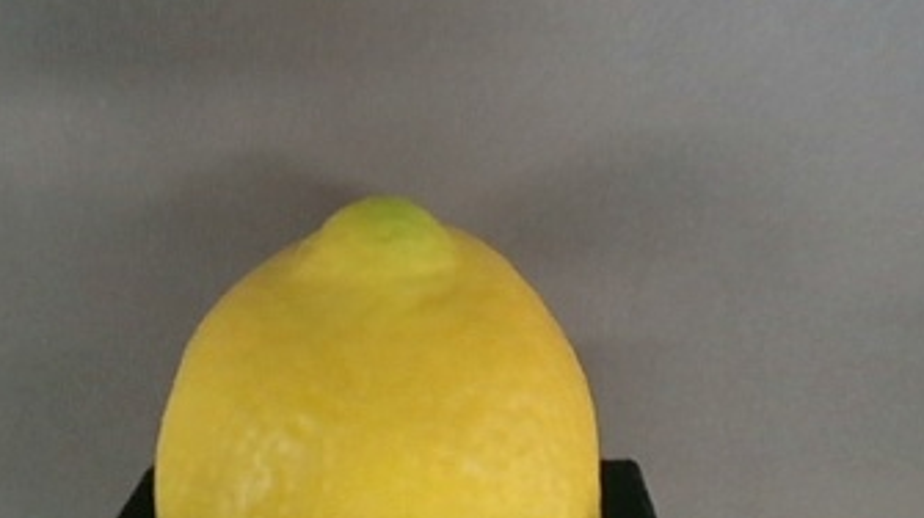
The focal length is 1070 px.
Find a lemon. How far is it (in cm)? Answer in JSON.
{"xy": [379, 505], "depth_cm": 12.5}
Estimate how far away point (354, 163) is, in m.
0.195
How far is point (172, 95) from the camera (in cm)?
19.2
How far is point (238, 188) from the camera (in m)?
0.196
